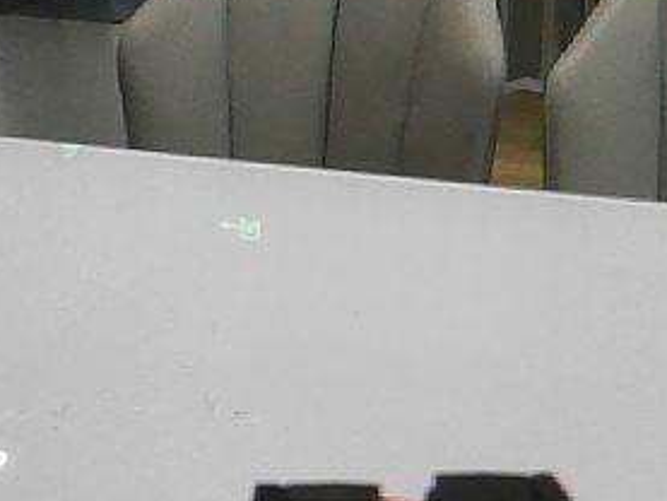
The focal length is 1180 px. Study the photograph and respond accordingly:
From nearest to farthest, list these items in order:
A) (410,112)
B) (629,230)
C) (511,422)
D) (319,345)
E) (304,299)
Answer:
1. (511,422)
2. (319,345)
3. (304,299)
4. (629,230)
5. (410,112)

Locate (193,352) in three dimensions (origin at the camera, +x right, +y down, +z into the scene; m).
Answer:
(-0.079, 0.058, 0.679)

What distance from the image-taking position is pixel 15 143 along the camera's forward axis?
3.496 ft

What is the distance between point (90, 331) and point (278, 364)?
12.2 centimetres

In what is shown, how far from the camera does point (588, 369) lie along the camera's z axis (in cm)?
65.2

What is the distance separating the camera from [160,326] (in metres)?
0.713

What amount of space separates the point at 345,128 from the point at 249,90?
5.07 inches

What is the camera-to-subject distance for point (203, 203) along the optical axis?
91.8 cm

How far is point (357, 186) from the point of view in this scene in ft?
3.117

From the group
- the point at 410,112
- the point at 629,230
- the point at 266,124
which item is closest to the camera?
the point at 629,230

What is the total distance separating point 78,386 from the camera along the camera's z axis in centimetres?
64.4

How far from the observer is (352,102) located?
1451mm

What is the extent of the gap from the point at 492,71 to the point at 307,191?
0.426 metres

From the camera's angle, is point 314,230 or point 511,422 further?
point 314,230

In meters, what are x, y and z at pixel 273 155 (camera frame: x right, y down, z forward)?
(-0.075, -0.120, 1.492)

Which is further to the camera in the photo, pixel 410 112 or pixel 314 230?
pixel 410 112

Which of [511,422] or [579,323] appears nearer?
[511,422]

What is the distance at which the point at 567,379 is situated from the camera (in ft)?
2.112

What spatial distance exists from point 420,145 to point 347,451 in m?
0.834

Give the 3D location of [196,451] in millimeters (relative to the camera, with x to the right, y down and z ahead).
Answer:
(-66, 98, 579)

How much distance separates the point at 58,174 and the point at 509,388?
0.493m

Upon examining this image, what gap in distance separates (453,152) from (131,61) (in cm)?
40.4

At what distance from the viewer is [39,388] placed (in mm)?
641
